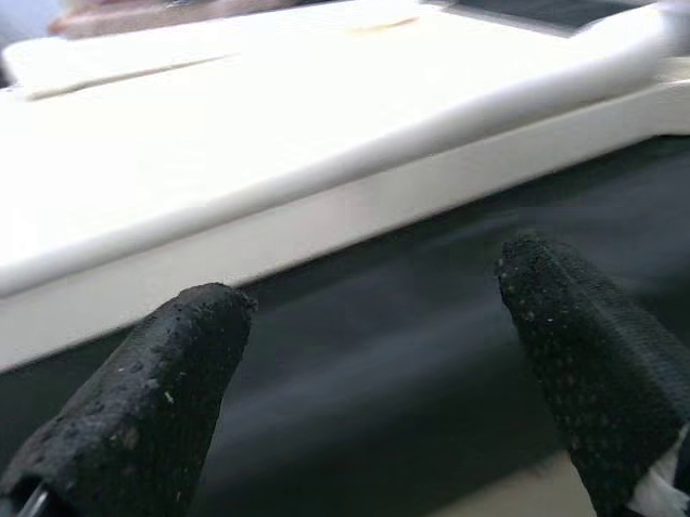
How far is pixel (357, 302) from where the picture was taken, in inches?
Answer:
8.3 in
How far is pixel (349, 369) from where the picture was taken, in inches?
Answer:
7.3 in
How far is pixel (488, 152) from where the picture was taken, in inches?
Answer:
9.6 in
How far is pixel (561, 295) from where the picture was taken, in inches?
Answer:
3.0 in
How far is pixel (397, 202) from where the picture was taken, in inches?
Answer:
9.3 in
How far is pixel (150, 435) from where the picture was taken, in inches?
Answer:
2.4 in
